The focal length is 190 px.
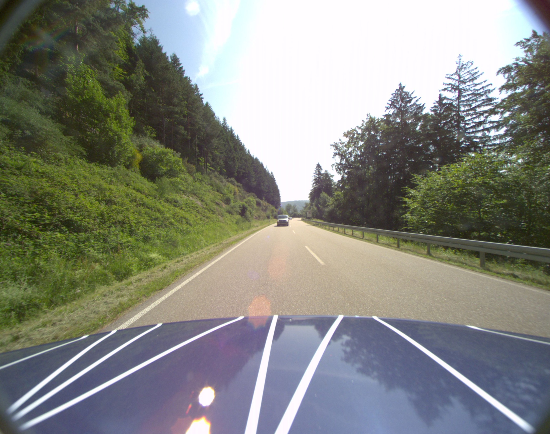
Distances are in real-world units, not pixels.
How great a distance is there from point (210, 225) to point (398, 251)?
14.9 metres

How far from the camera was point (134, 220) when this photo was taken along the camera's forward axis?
370 inches

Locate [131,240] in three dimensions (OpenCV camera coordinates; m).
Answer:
(-6.27, 0.92, 8.35)

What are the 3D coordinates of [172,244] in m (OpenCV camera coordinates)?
(-5.46, 1.32, 10.21)

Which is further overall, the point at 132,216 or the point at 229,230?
the point at 229,230

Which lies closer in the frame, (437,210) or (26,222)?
(26,222)

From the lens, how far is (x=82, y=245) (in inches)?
248

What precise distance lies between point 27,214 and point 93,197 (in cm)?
309

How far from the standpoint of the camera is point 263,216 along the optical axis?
6756 cm

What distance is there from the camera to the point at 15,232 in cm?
517

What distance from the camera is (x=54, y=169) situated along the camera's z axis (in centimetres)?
938

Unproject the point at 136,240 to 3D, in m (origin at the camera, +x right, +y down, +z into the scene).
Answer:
(-6.13, 0.95, 8.50)

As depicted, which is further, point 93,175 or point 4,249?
point 93,175

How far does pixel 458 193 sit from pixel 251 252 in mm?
11733

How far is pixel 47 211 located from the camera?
20.5 ft

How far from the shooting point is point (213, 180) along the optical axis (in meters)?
40.8

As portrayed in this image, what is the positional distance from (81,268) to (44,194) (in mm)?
3842

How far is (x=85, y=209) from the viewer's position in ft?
24.4

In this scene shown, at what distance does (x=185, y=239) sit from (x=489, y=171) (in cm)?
1780

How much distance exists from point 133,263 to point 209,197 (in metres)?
26.4

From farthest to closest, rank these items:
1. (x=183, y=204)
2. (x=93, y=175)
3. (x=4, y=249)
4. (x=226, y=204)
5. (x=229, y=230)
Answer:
1. (x=226, y=204)
2. (x=229, y=230)
3. (x=183, y=204)
4. (x=93, y=175)
5. (x=4, y=249)

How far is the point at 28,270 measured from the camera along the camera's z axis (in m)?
4.63

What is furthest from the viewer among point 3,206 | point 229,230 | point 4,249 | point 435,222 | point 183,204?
point 229,230
